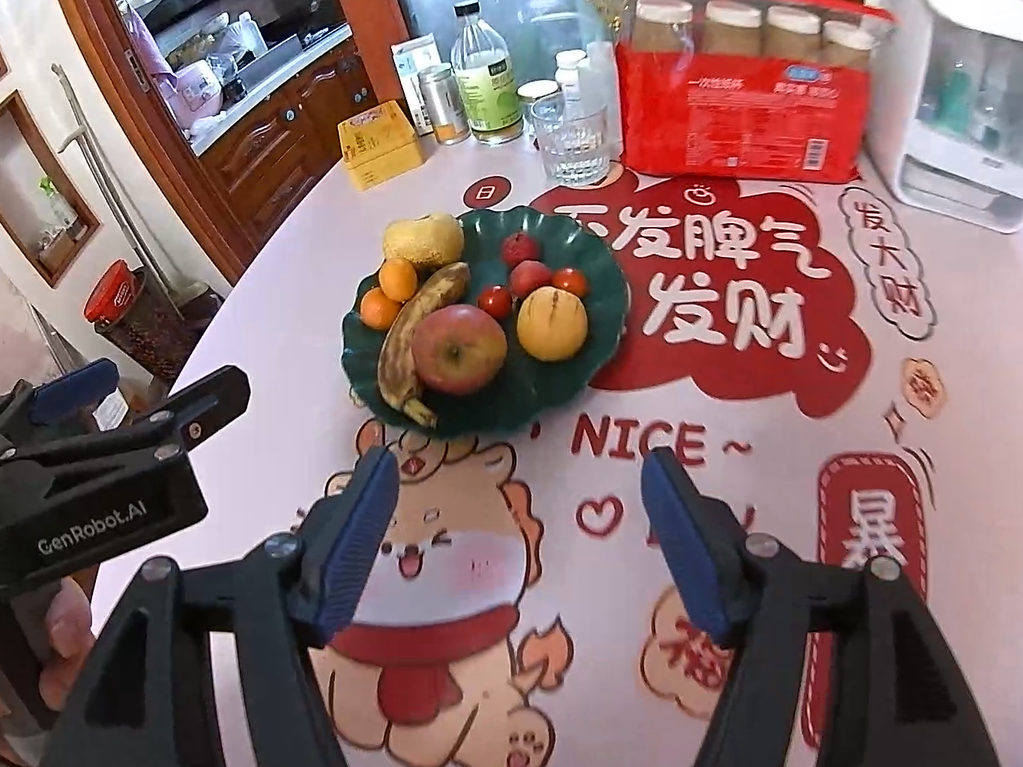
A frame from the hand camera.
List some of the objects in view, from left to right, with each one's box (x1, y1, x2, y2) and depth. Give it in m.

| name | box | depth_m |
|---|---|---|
| yellow box | [338, 100, 424, 190] | 0.560 |
| green plate | [342, 206, 630, 437] | 0.337 |
| small orange | [359, 288, 401, 332] | 0.377 |
| banana | [378, 262, 470, 428] | 0.326 |
| small orange | [378, 258, 418, 303] | 0.368 |
| red apple | [411, 304, 507, 395] | 0.310 |
| bottle with green label | [451, 0, 523, 145] | 0.495 |
| red tomato | [477, 285, 512, 321] | 0.367 |
| red apple | [501, 231, 541, 270] | 0.401 |
| red apple | [510, 260, 552, 298] | 0.368 |
| yellow melon | [516, 287, 588, 362] | 0.313 |
| clear drinking glass | [529, 99, 611, 188] | 0.459 |
| red tomato | [552, 268, 590, 299] | 0.367 |

